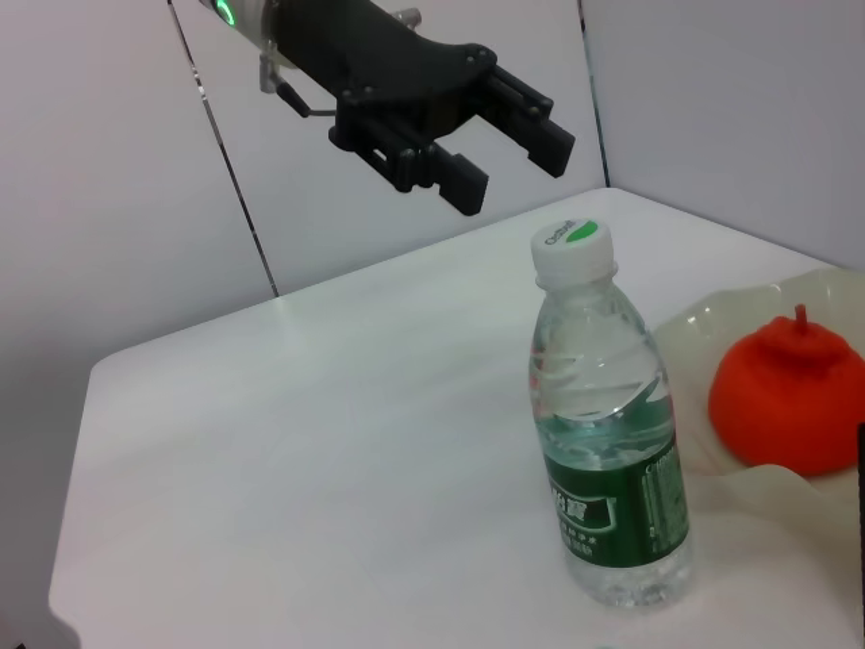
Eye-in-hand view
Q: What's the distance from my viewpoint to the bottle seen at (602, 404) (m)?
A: around 0.340 m
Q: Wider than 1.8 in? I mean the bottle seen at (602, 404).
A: yes
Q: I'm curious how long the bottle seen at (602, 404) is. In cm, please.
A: around 18.0 cm
